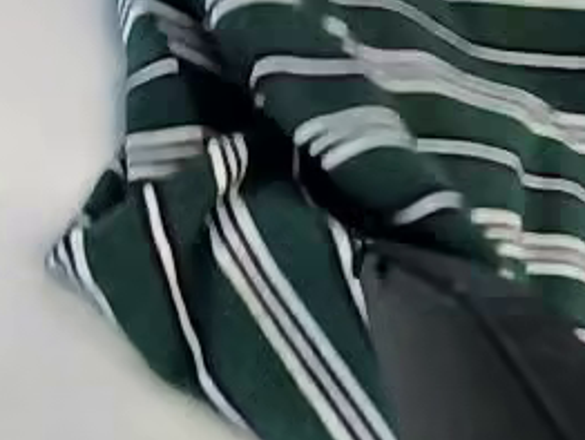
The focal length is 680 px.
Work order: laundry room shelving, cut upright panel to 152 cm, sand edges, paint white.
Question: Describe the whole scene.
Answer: A dark green fabric with white and grey stripes lies bunched and folded on a pale, plain surface. A dark grey or black object with a smooth look covers the lower right part of the view. The picture is somewhat blurry.

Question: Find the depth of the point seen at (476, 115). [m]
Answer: 0.181 m

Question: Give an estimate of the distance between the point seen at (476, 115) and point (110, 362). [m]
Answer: 0.110 m

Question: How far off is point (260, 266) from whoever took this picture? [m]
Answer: 0.141 m

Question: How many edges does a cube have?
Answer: Twelve edges

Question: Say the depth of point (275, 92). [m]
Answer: 0.140 m

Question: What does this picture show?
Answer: It shows a crumpled, striped piece of cloth on a light surface, with a dark object in front of it.

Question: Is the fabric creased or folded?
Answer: Yes, it is.

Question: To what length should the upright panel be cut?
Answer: The upright panel should be cut to 152 cm.

